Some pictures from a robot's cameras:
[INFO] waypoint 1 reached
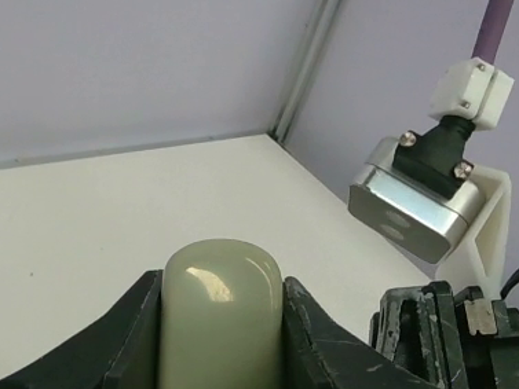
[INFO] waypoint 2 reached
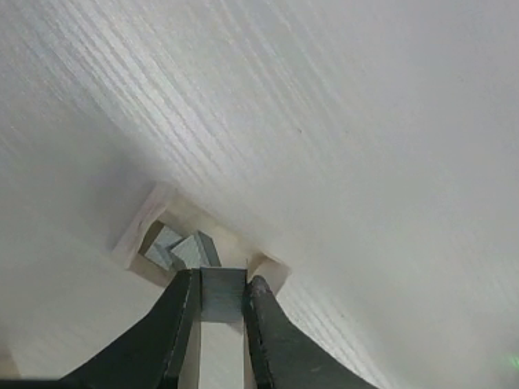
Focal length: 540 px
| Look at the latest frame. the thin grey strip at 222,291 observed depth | 13.8 cm |
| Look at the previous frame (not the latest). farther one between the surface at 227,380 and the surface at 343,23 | The surface at 343,23 |
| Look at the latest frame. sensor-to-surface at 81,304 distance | 16.6 cm |
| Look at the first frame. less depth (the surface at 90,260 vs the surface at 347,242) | The surface at 90,260 |
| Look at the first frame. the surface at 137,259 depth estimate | 54.3 cm |
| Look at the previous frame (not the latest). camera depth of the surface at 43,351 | 42.0 cm |
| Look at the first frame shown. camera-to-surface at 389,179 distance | 18.5 cm |
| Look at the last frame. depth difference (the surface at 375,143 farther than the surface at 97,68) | 6.2 cm |
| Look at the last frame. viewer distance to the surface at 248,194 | 19.2 cm |
